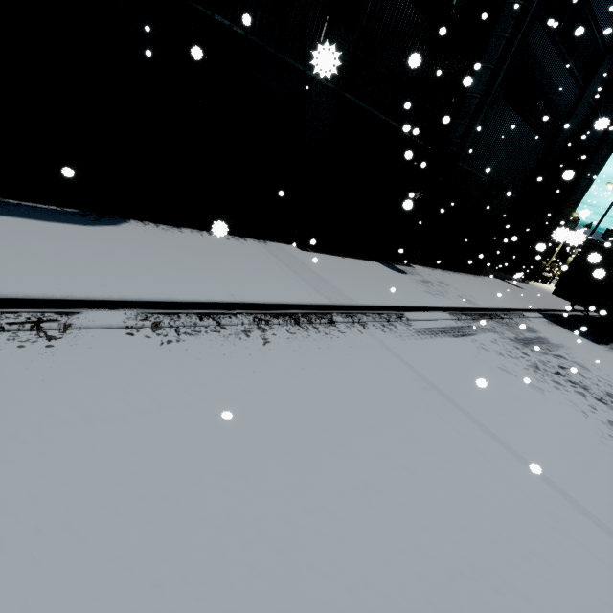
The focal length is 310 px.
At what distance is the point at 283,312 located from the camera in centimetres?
629

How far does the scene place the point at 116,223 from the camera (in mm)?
7301

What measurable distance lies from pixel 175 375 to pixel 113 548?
1.89 meters

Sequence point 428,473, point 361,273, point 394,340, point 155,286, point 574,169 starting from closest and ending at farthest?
1. point 428,473
2. point 155,286
3. point 394,340
4. point 361,273
5. point 574,169

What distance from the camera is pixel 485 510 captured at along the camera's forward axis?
3.47 m

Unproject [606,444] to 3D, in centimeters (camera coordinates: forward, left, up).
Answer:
(577, -566, -261)

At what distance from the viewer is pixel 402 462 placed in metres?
3.75

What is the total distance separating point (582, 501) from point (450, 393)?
2123 millimetres

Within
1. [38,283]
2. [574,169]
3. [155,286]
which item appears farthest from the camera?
[574,169]

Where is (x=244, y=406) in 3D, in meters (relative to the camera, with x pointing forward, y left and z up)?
(3.74, 0.75, -1.22)

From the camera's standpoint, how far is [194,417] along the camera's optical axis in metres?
3.38

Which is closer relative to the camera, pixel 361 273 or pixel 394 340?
pixel 394 340

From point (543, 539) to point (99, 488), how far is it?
4.53 m

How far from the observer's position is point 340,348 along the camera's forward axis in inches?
231

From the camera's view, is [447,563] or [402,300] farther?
[402,300]

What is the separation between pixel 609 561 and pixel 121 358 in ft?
19.9

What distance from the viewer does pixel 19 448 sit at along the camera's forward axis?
2541mm

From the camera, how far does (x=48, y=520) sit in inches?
86.5

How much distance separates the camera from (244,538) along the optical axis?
97.4 inches

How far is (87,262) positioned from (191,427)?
3716mm

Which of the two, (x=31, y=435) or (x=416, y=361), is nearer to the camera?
(x=31, y=435)

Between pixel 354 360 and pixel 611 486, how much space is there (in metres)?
4.25

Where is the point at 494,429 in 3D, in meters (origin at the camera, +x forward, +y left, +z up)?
(5.03, -3.09, -2.02)
